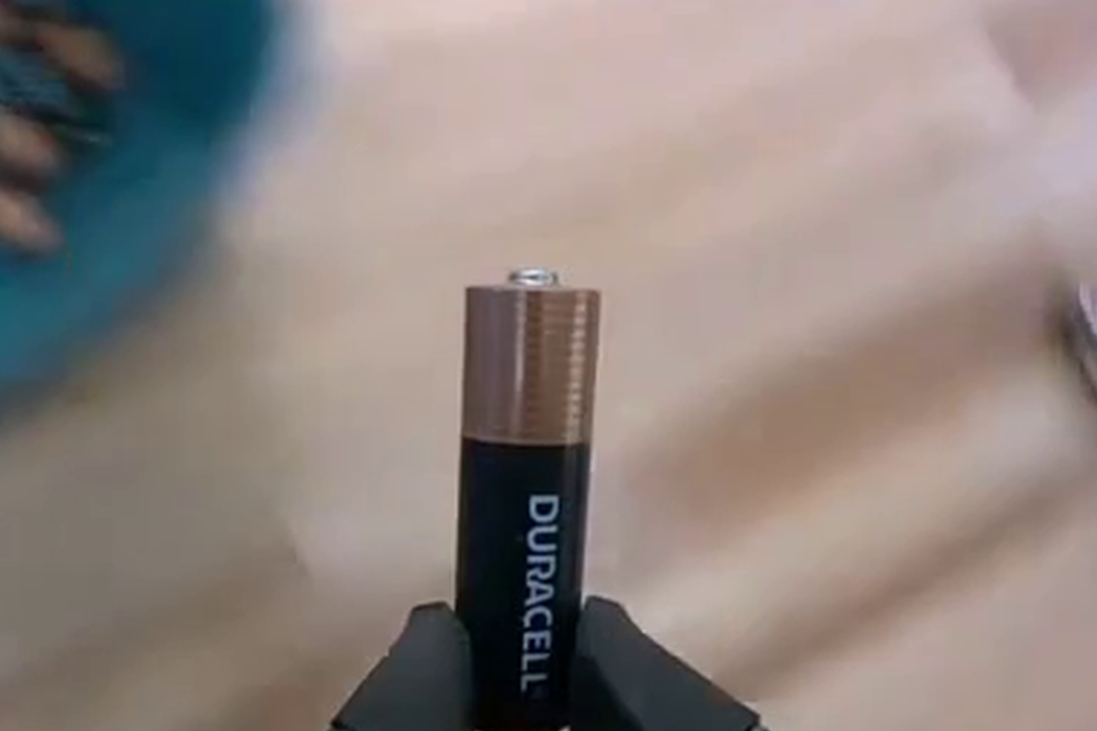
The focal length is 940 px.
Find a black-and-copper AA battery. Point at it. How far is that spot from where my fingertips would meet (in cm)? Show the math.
Where the fingertips would meet: at (527, 654), depth ≈ 11.0 cm
Black-and-copper AA battery: at (534, 320), depth ≈ 9.5 cm
Ahead = object depth - fingertip depth = 9.5 - 11.0 = -1.5 cm
Right of the fingertips ≈ -0.1 cm
Down from the fingertips ≈ -3.6 cm
Total distance = √(ahead² + right² + down²) = √((-1.5)² + (-0.1)² + (-3.6)²) = 3.9 cm
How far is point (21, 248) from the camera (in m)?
0.240
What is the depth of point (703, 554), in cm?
27.2
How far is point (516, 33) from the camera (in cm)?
28.4
